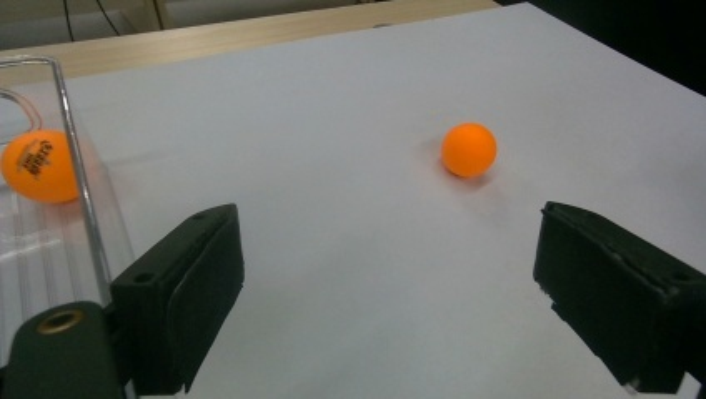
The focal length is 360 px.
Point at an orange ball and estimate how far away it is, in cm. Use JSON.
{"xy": [37, 165], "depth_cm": 18.5}
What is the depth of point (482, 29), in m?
0.459
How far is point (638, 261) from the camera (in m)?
0.058
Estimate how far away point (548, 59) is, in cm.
43.4
